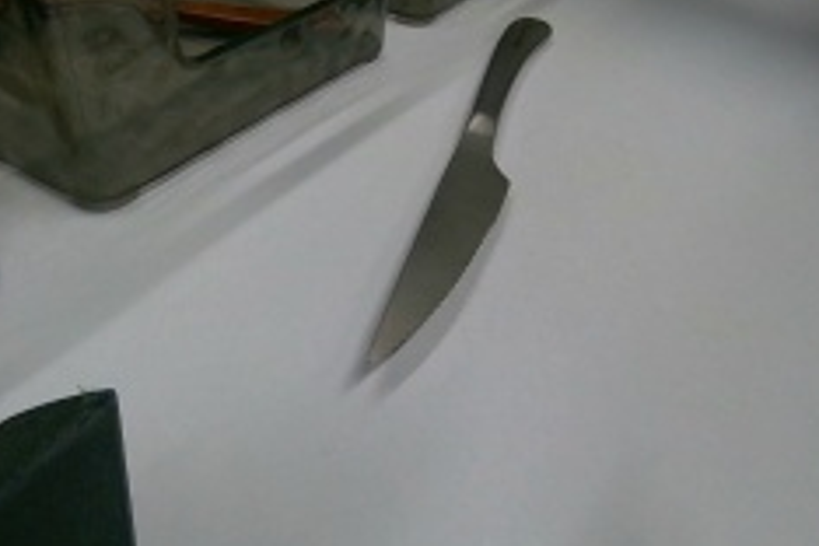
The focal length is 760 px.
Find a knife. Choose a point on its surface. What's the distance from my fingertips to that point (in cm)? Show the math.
Where the fingertips would meet: pixel (495, 418), depth ≈ 11.4 cm
Knife: pixel (449, 232), depth ≈ 22.2 cm
Ahead = object depth - fingertip depth = 22.2 - 11.4 = 10.8 cm
Right of the fingertips ≈ -0.4 cm
Down from the fingertips ≈ -4.7 cm
Total distance = √(ahead² + right² + down²) = √(10.8² + (-0.4)² + (-4.7)²) = 11.8 cm
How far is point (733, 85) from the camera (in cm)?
33.4
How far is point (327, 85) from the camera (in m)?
0.285
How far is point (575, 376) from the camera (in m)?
0.197
